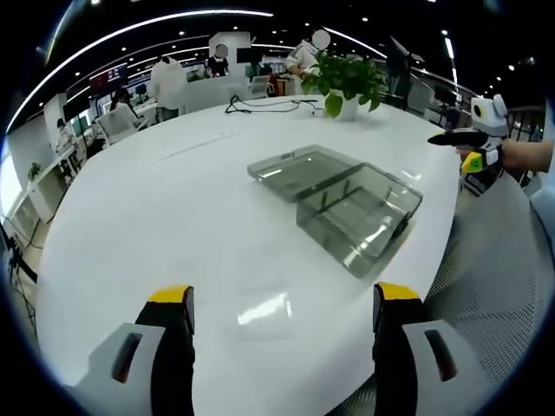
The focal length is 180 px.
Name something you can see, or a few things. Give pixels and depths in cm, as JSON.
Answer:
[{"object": "box", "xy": [355, 204], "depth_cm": 26.5}]

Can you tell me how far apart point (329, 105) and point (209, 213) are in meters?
0.580

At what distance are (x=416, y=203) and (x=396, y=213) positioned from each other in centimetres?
4.1

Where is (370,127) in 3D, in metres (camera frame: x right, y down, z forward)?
(0.349, -0.310, 0.610)

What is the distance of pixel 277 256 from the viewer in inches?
7.83

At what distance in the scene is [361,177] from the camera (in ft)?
0.941

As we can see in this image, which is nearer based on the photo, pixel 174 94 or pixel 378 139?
pixel 378 139

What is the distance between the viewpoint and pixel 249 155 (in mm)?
387

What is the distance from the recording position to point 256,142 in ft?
1.457

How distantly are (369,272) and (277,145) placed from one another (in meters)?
0.355

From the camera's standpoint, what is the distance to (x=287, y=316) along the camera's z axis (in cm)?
14.7

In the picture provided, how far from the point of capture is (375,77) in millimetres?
491

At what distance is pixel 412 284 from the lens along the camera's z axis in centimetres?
16.0

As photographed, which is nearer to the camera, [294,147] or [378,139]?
[294,147]

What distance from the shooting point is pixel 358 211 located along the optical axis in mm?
254

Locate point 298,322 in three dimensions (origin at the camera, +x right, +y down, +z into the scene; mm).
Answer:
(15, 106, 142)

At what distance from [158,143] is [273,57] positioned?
512.0cm

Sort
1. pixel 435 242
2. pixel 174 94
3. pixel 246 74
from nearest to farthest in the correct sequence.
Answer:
1. pixel 435 242
2. pixel 174 94
3. pixel 246 74
